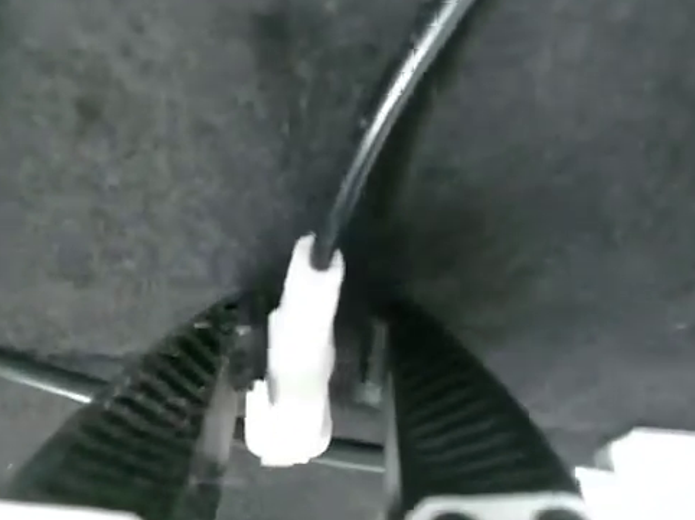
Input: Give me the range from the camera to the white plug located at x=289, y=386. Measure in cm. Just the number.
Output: 12
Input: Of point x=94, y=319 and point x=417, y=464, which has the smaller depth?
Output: point x=417, y=464
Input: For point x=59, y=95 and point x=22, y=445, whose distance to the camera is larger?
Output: point x=22, y=445
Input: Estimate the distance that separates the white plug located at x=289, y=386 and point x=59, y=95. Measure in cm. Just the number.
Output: 6
